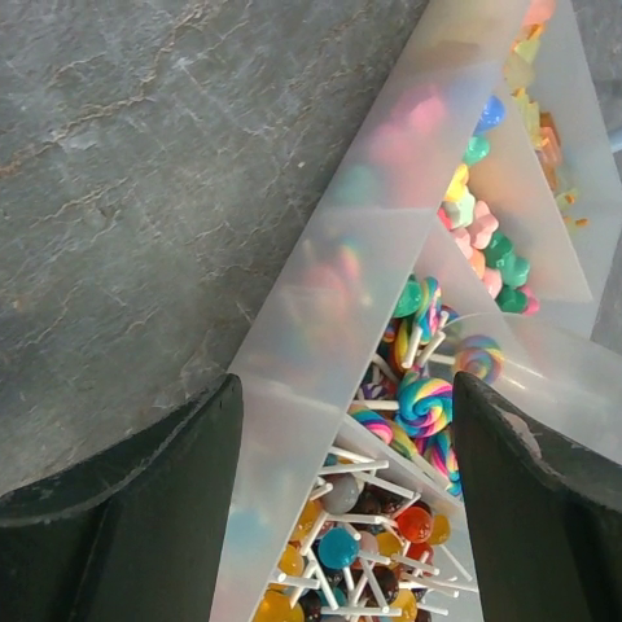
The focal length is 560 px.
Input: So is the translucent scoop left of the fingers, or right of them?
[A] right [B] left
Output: A
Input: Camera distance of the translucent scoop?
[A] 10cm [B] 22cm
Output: B
